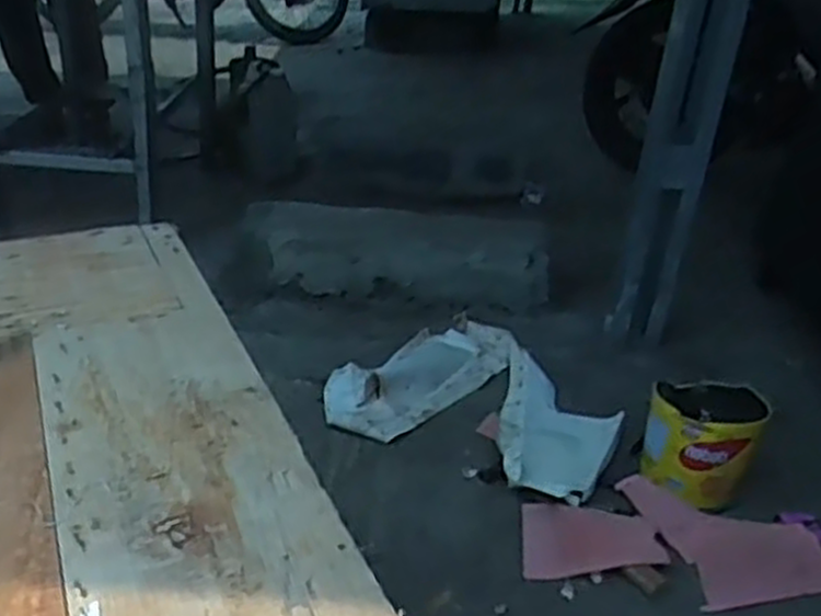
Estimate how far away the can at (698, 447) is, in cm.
135.6
